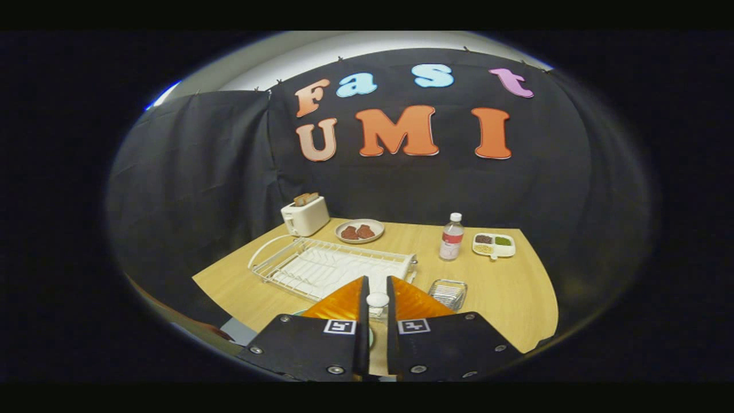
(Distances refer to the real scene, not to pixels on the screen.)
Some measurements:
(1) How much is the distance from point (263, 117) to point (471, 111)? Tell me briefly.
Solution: They're about 119.4 cm apart.
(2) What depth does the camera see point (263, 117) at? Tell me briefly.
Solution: It's about 92.7 cm away.
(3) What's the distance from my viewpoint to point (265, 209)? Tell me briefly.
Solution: Somewhere near 110.7 cm.
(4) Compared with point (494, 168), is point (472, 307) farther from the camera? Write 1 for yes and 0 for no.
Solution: 0
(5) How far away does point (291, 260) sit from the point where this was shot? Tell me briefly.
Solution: Point (291, 260) sits about 61.2 cm away.
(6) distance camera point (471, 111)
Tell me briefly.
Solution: Close to 55.2 cm.
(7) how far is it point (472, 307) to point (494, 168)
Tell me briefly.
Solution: That's roughly 59.0 cm.
